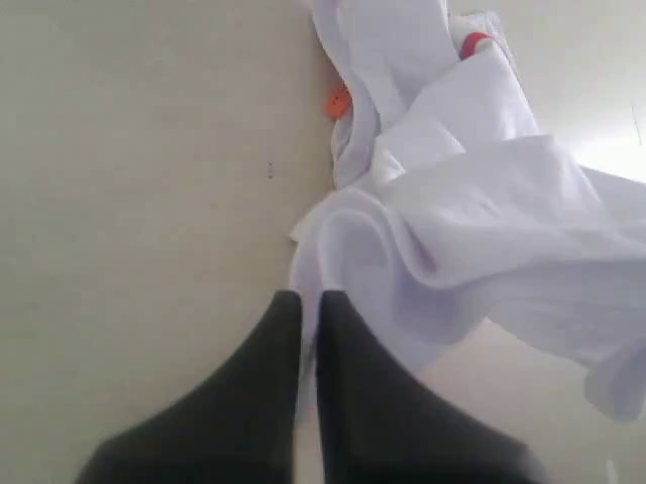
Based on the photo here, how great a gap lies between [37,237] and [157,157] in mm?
78

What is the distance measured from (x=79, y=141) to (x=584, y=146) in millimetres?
582

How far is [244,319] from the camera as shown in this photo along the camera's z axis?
12.26 inches

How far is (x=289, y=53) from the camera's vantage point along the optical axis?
369mm

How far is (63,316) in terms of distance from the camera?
255 mm

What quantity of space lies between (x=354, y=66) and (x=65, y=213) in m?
0.233

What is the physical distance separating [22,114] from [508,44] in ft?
1.608

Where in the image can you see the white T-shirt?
(474, 202)

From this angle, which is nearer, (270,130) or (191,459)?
(191,459)

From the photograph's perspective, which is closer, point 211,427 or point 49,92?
point 211,427

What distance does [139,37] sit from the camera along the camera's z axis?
0.304 m

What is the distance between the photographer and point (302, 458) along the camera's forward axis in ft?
1.039

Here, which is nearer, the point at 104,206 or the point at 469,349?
the point at 104,206

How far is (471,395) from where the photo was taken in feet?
1.369

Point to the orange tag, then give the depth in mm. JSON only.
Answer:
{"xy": [338, 101], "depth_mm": 390}

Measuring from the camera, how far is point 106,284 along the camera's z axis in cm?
26.9

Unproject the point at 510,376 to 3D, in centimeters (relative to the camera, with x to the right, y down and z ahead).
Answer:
(17.0, 14.2, 45.2)

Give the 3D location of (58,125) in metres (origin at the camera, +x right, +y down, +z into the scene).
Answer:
(-0.141, -0.050, 0.269)

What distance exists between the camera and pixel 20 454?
0.767ft
